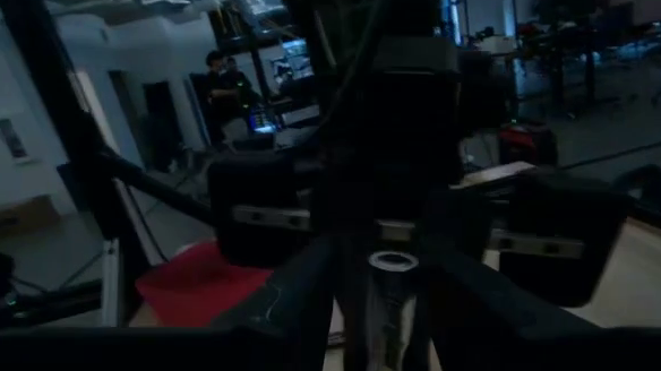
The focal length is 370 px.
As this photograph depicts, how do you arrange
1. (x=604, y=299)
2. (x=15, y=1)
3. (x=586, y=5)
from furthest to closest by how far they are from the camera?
1. (x=586, y=5)
2. (x=15, y=1)
3. (x=604, y=299)

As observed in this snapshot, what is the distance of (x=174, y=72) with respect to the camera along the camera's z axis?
467.2 centimetres

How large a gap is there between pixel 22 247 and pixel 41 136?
1.254 m

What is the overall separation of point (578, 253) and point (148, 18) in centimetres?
540.2

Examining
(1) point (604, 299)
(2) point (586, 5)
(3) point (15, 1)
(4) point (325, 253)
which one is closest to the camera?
(4) point (325, 253)

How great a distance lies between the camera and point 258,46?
3998 mm

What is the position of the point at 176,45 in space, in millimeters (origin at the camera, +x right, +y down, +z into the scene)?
(-1940, -1756, 4654)

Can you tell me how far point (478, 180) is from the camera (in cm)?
71.8

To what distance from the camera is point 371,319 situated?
0.111 m

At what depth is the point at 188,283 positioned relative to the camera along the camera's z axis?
56.2cm

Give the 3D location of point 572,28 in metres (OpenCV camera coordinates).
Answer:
(2.778, -1.802, 4.119)

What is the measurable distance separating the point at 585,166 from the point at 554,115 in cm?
171.5

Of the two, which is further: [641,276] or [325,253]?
[641,276]

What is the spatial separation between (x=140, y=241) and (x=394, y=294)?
1.914 feet

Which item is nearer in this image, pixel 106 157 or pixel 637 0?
pixel 106 157

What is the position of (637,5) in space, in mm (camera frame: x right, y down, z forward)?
(3522, -2071, 4093)

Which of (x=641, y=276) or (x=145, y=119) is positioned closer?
(x=641, y=276)

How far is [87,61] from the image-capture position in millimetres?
4504

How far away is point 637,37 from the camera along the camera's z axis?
4170 millimetres

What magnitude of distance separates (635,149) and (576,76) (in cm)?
179.4

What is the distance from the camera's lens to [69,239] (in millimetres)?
3661

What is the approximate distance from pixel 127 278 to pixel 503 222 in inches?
22.57

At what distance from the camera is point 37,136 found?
13.634 ft
